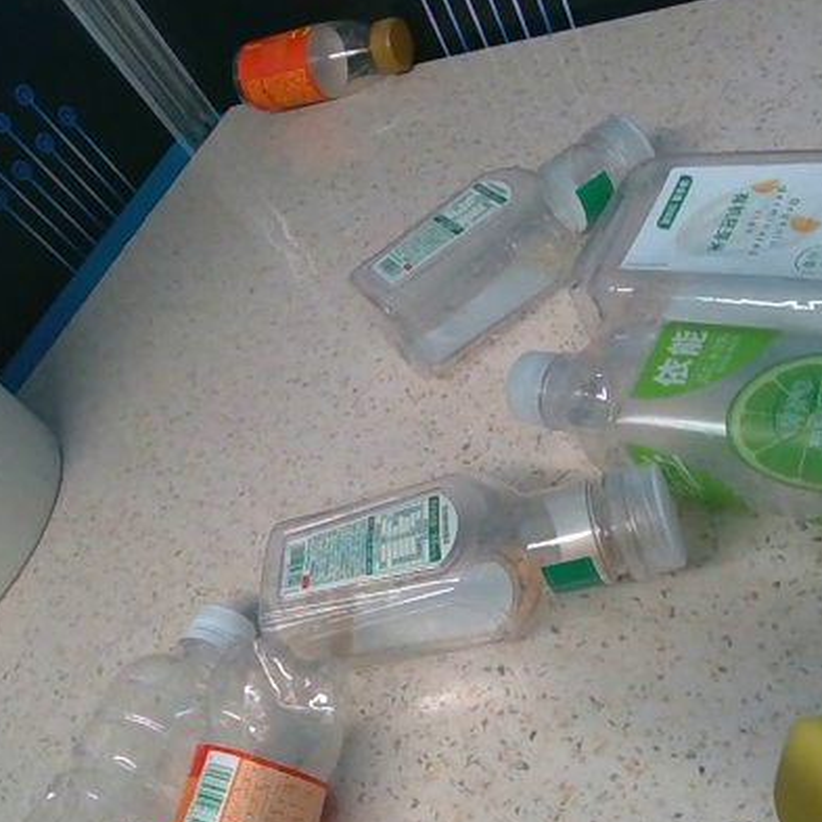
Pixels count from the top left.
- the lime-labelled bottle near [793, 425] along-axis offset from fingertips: 16.9 cm
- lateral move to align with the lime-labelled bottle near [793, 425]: right by 13.7 cm
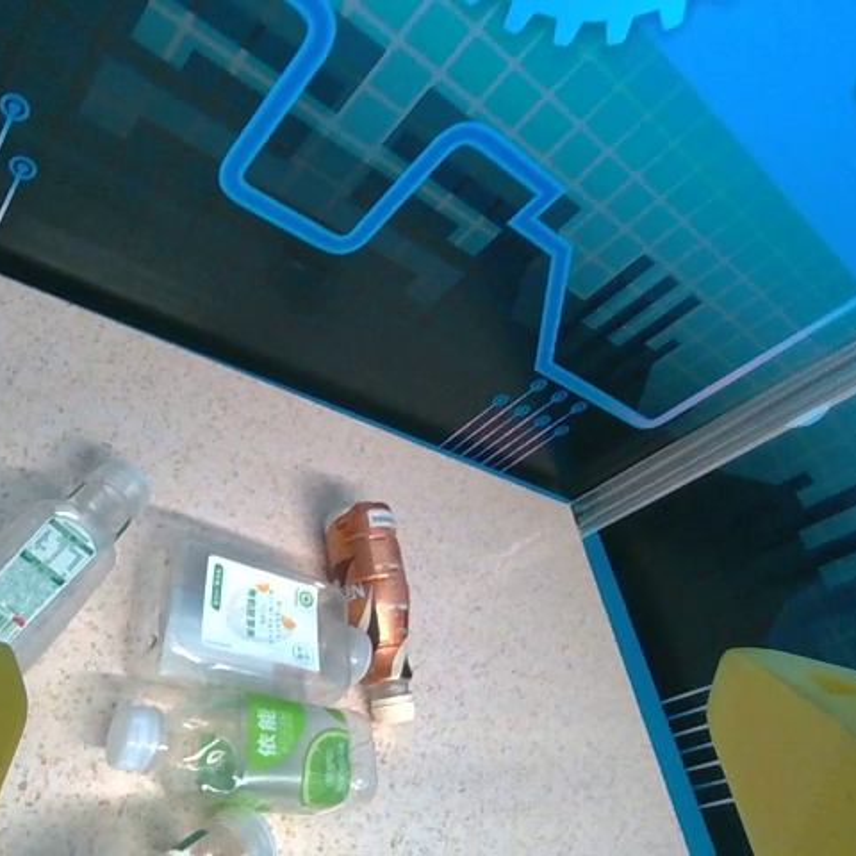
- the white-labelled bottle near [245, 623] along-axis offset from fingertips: 25.9 cm
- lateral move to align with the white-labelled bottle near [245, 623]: left by 7.4 cm
